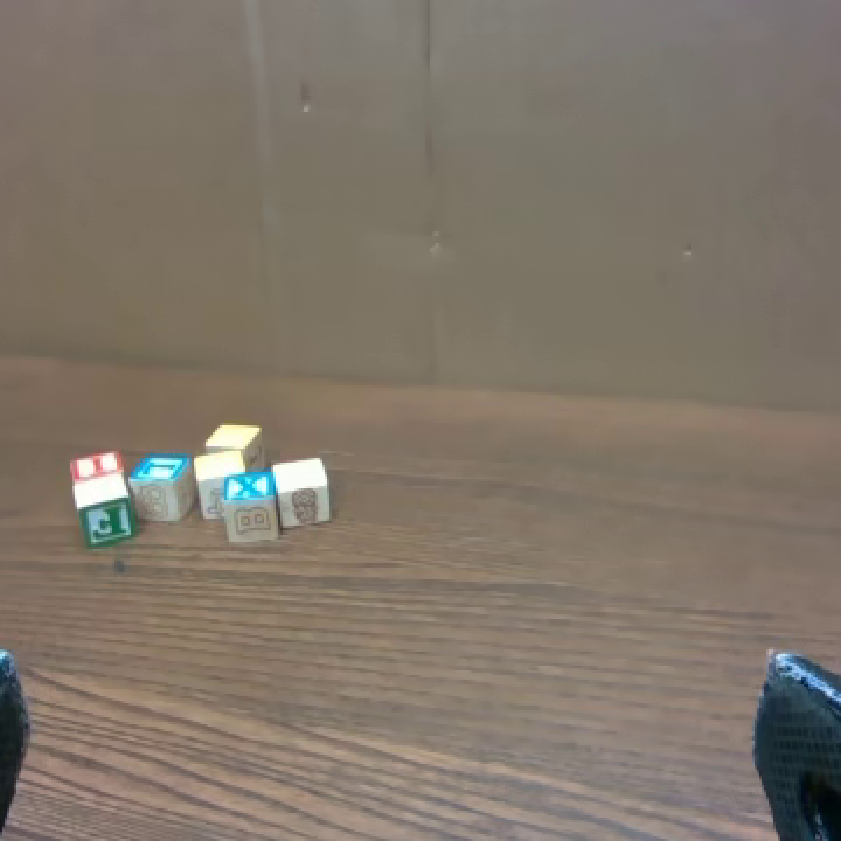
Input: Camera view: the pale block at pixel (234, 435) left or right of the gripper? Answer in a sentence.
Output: I'd say left.
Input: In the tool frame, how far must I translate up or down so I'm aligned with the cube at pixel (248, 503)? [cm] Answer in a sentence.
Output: The gripper's vertical error to the cube at pixel (248, 503), expressed in its own frame, is 15.7 centimeters down.
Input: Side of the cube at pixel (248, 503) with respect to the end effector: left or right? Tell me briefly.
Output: Going by the photo, left.
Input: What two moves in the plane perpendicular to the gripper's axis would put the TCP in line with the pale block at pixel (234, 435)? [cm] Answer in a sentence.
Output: Move the gripper 10.5 centimeters left and 15.3 centimeters down.
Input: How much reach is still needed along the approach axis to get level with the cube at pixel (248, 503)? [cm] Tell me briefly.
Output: 30.7 centimeters forward.
